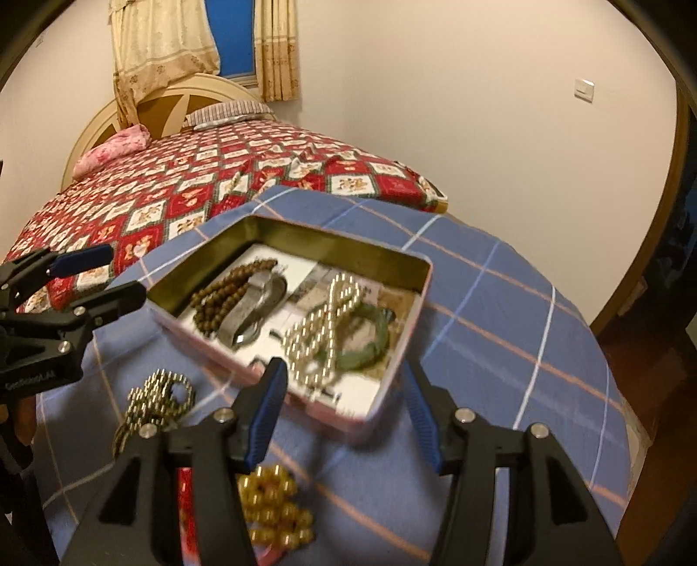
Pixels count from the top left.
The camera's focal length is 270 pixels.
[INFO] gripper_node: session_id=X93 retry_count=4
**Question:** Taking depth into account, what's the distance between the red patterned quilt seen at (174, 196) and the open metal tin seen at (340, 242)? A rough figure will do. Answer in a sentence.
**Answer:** I get 38 cm.

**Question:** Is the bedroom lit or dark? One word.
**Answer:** Lit

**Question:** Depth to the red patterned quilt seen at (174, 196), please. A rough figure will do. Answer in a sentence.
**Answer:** It's about 41 cm away.

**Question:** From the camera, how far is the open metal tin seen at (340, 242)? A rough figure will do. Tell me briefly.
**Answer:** Maybe 24 cm.

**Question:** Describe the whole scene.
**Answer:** An open rectangular tin holding beaded strands and bracelets sits on a table with a blue checked cloth, with more beads lying nearby. Black gripper parts with blue pads reach in from the left and bottom edges. Behind the table is a bed with a red patterned cover, near a curtained window and a plain pale wall.

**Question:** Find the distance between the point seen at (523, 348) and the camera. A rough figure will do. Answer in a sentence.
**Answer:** I'd say 19 cm.

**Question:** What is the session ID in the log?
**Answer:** The session ID in the log is X93.

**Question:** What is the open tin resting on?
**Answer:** The open tin is resting on the blue checked cloth.

